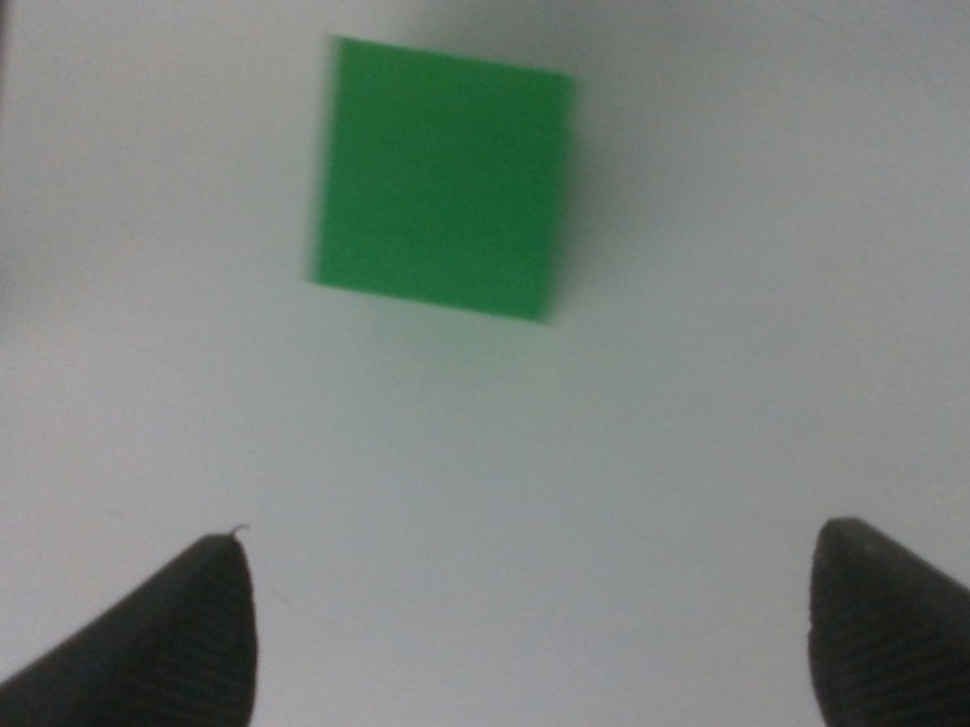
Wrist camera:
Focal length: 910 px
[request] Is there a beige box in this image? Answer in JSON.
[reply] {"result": false}
[request] Looking at the green cube, how wide is it? Use mm. Answer in JSON.
[reply] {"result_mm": 50}
